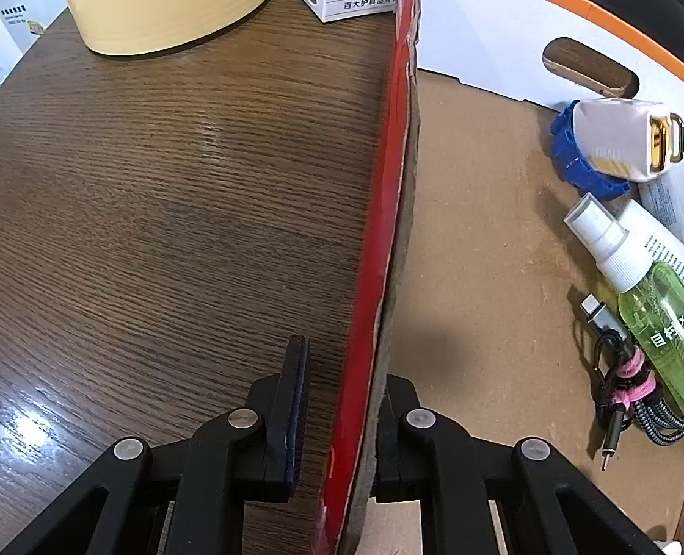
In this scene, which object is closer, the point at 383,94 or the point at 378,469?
the point at 378,469

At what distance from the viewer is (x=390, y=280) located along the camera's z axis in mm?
71

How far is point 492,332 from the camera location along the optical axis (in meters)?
0.140

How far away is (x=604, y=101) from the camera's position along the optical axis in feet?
0.426

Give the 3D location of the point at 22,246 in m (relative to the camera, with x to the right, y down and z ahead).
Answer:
(-0.153, -0.011, 0.133)

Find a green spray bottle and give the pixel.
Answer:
[675,344]

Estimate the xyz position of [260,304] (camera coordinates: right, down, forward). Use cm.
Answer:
(-3.0, 1.0, 13.6)

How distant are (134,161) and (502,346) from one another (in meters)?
0.178

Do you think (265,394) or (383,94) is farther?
(383,94)

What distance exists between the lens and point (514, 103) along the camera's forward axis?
17.4cm

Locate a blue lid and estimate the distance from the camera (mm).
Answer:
(565, 155), 153 mm

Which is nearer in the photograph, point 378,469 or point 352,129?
point 378,469

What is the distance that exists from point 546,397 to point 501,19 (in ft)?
0.551

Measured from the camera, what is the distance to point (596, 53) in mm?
137

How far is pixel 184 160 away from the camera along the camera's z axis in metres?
0.150

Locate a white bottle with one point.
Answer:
(663, 241)

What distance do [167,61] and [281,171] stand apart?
104 mm

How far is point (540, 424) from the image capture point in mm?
131

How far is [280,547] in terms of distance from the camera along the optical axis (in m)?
0.111

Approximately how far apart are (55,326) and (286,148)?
128mm
